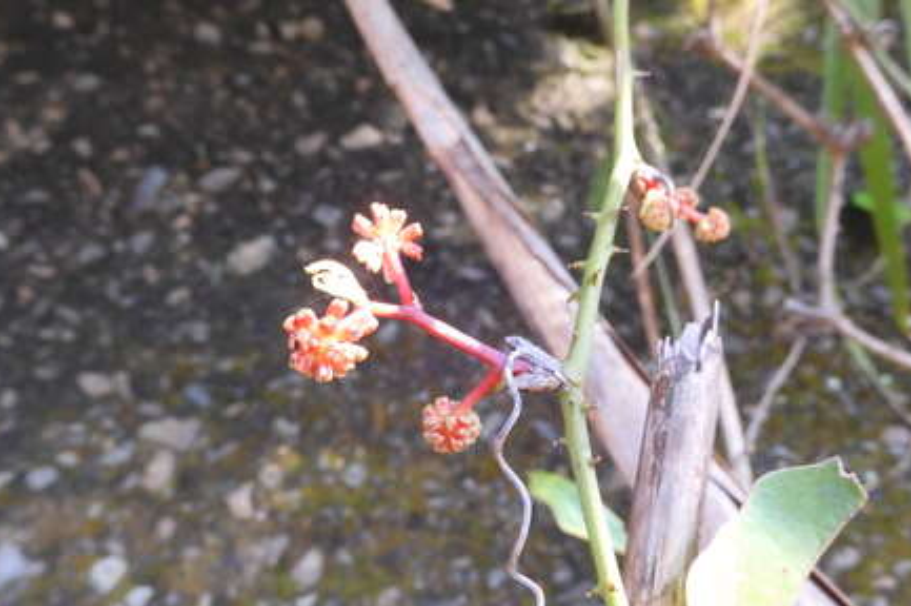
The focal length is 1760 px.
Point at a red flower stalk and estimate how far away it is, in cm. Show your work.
Location: (343, 327)
Edge pixels: (322, 259), (478, 436)
Span in pixels = √((478 - 322)² + (436 - 259)²) = 236 px
True span ≈ 3.7 cm
Distance from the camera = focal length · true span / span in pixels = 1760 · 3.7 / 236 = 27.6 cm
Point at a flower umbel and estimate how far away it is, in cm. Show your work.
Location: (329, 339)
Edge pixels: (289, 358), (377, 320)
Span in pixels = √((377 - 289)² + (358 - 320)²) = 96 px
True span ≈ 1.5 cm
Distance from the camera = focal length · true span / span in pixels = 1760 · 1.5 / 96 = 27.5 cm
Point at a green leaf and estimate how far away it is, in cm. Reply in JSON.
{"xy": [766, 560], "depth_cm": 27.5}
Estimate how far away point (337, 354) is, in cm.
27.1
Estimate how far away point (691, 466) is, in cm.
28.6
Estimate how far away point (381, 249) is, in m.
0.289
